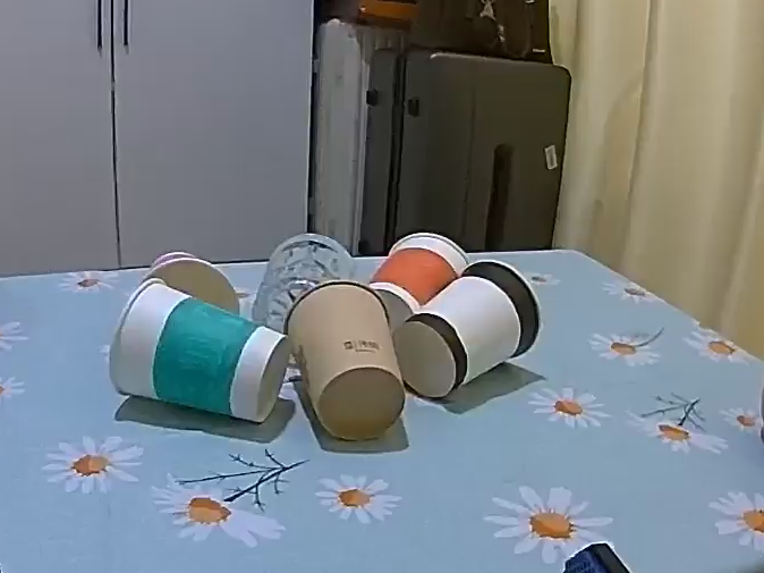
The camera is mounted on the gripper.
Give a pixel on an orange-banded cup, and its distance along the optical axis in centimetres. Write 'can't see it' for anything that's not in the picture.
(418, 269), 51 cm
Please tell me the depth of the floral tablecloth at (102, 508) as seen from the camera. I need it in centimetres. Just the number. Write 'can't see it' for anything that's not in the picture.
34
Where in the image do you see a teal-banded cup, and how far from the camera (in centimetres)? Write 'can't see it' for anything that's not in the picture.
(195, 355), 40 cm
